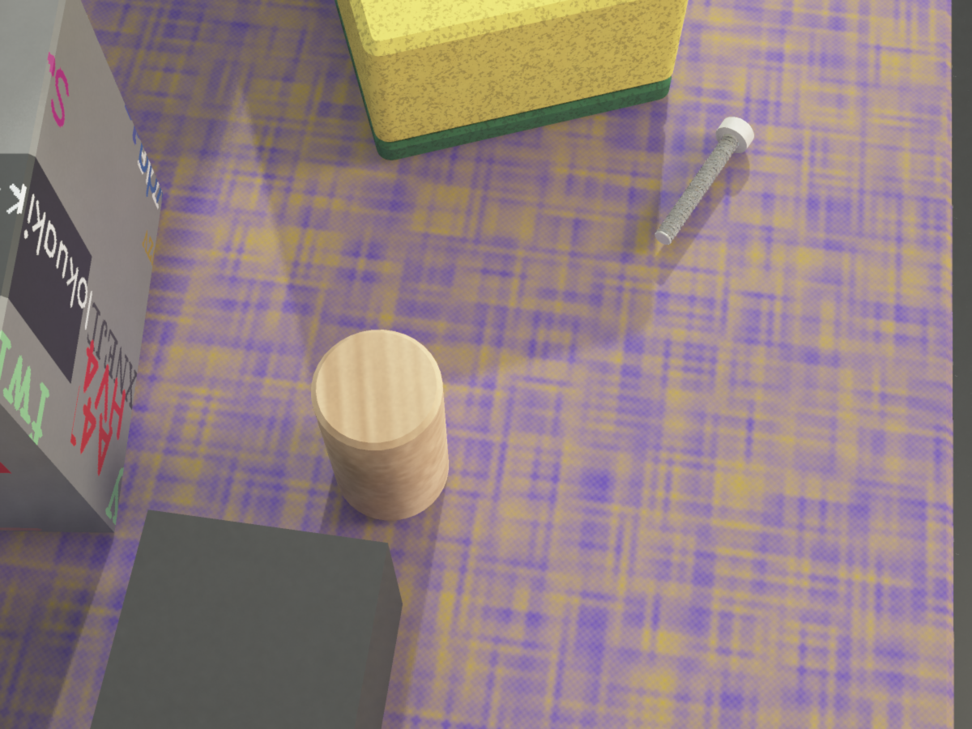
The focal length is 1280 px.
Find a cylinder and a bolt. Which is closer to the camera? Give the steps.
Cylinder: pixel (383, 423), depth ~ 21.1 cm
Bolt: pixel (728, 143), depth ~ 27.5 cm
Comparison: 21.1 < 27.5
Closer: cylinder
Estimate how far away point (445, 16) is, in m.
0.25
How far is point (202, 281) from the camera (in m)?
0.27
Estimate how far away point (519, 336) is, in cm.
26.2
